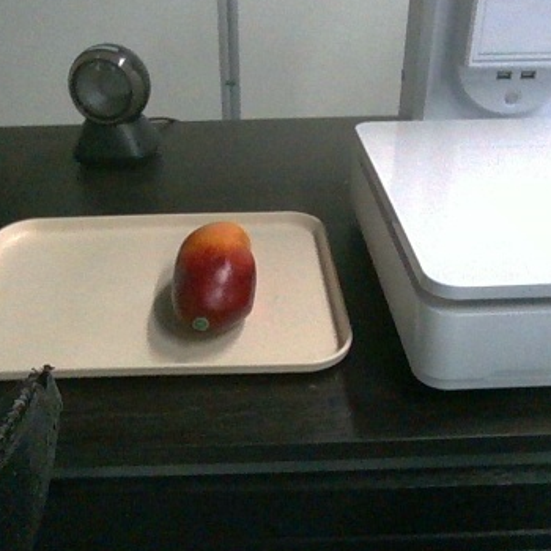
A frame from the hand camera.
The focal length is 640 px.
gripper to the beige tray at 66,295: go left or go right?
Left.
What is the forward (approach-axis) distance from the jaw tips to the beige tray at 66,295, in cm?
35.1 cm.
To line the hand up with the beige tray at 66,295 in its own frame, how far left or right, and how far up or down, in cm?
16.2 cm to the left, 22.0 cm down.
